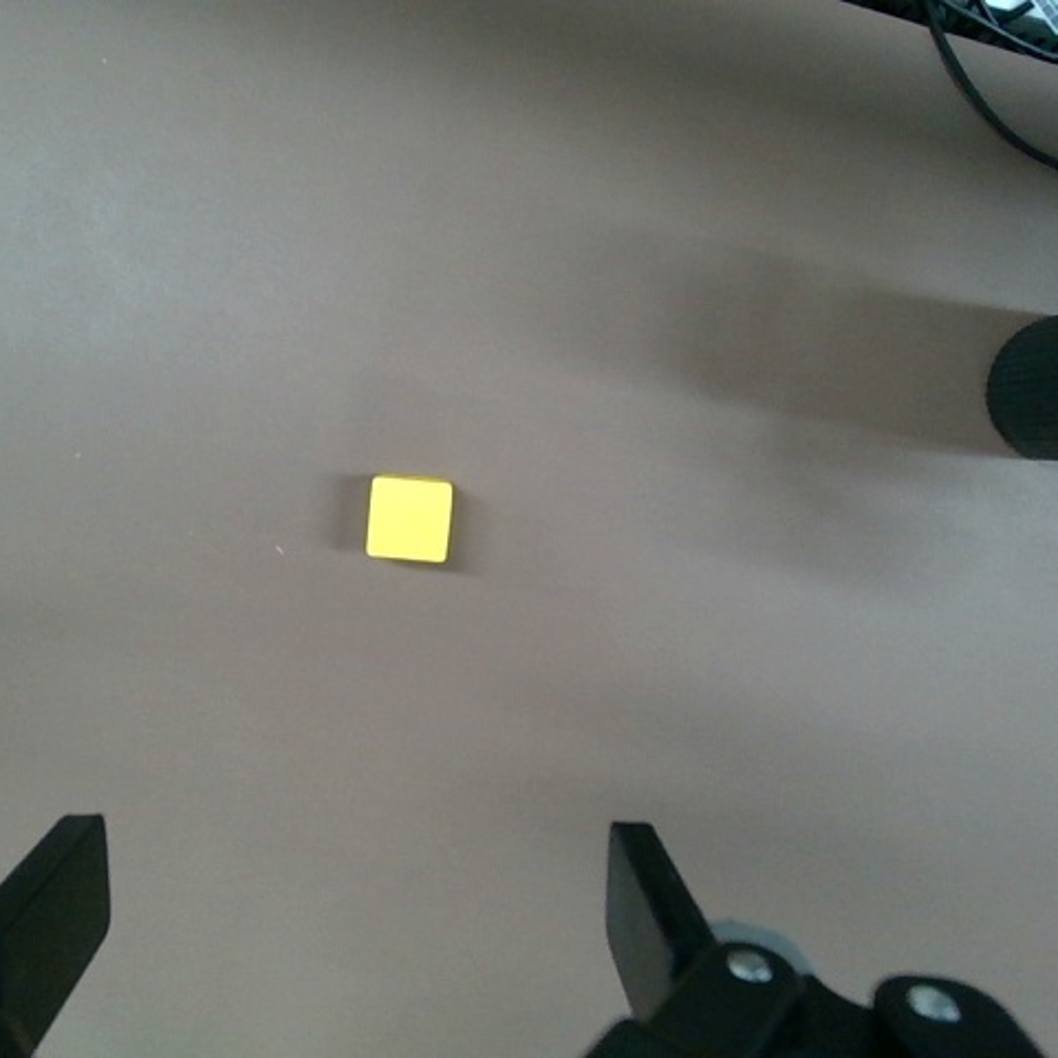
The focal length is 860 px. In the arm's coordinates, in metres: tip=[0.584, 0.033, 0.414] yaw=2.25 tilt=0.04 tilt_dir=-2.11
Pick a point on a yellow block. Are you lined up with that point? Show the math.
Yellow block: at (408, 512)
Spot straight below the gripper: (409, 573)
Error right in the picture: about 0.001 m
Error up in the picture: about 0.044 m
Picture right, in the arm's axes = (cos(yaw), sin(yaw)) = (cos(2.25), sin(2.25)) = (-0.628, 0.778)
Picture up, in the arm's axes = (-sin(yaw), cos(yaw)) = (-0.778, -0.628)
Move = error right * picture right + error up * picture up = 0.001 * (-0.628, 0.778) + 0.044 * (-0.778, -0.628) = (-0.035, -0.027) m
New position = tip + move = (0.584, 0.033) + (-0.035, -0.027) = (0.549, 0.006) m
Distance to move = sqrt((-0.035)^2 + (-0.027)^2) = 0.044 m
Lined up (within 0.02 m)? 0.044 >= 0.02, so no
